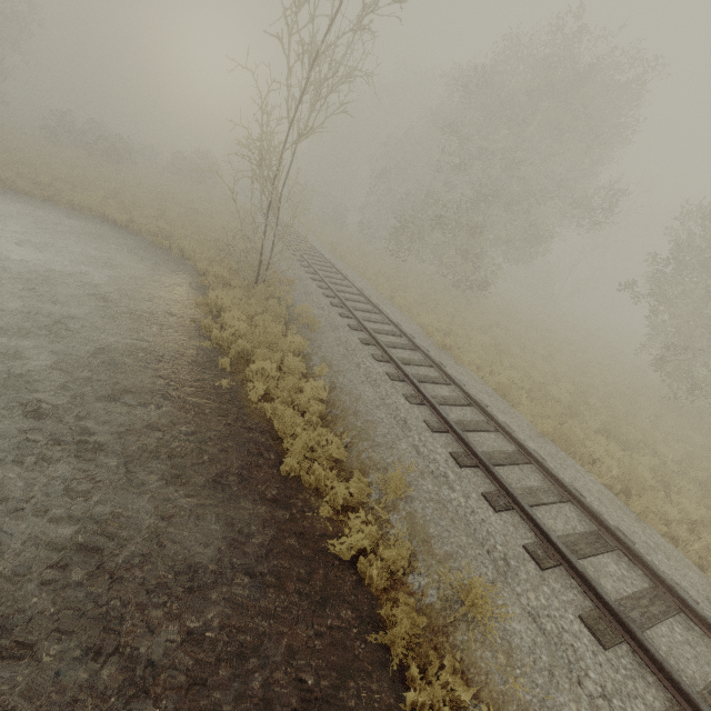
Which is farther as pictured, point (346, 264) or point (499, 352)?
point (346, 264)

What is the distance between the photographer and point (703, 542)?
290 inches

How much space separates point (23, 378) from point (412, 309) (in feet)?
47.2

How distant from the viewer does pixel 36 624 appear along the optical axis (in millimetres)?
3559

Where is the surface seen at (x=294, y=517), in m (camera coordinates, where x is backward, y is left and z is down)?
(-5.50, 0.94, 2.50)

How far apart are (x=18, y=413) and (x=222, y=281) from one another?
8.31 m

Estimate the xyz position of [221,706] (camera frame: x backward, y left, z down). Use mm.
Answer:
(-3436, 1294, 3387)

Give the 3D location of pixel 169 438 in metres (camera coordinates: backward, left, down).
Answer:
(-6.16, 3.22, 1.43)

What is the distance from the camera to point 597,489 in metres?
7.79

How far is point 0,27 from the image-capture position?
28281 millimetres

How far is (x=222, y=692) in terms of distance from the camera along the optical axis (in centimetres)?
352

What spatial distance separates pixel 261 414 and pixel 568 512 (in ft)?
20.1

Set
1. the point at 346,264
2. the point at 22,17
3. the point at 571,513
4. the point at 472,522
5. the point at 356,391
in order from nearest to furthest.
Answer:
1. the point at 472,522
2. the point at 571,513
3. the point at 356,391
4. the point at 346,264
5. the point at 22,17

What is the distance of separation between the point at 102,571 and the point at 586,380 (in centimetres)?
1688

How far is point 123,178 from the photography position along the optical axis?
83.9ft

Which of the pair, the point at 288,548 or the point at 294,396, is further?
the point at 294,396

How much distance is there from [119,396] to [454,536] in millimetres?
6418

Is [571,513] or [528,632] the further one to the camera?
[571,513]

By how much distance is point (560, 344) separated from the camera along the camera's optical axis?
21.0 metres

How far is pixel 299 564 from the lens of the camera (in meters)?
4.86

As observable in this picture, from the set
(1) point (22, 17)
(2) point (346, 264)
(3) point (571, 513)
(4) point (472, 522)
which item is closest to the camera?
(4) point (472, 522)
